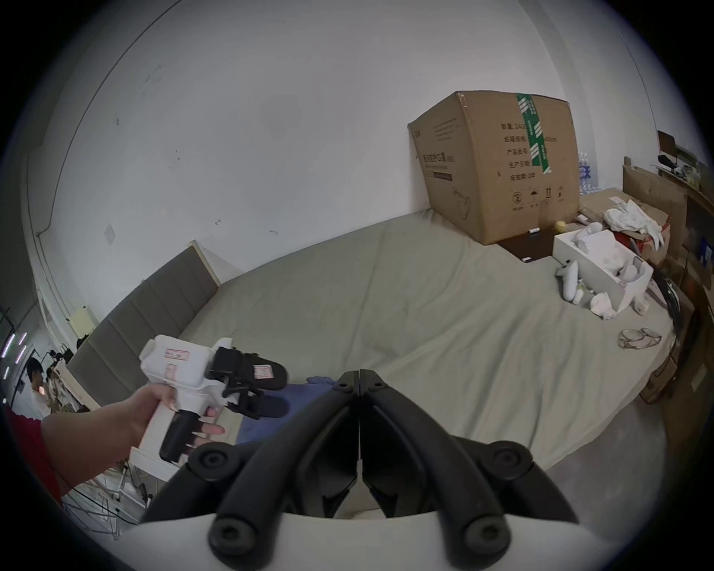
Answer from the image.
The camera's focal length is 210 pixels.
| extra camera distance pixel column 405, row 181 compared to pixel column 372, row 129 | 6.0 inches |
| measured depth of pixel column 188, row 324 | 37.1 inches |
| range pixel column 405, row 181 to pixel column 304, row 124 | 25.0 inches |
